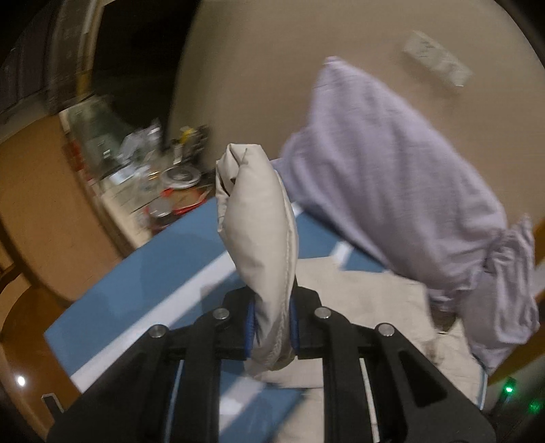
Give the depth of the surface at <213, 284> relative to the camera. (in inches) approximately 10.3in
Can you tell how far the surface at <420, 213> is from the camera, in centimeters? approximately 34.1cm
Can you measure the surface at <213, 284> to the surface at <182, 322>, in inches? approximately 2.7in
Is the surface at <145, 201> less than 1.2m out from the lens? yes
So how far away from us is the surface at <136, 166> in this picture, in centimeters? approximately 64.6cm
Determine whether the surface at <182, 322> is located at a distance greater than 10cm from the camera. yes
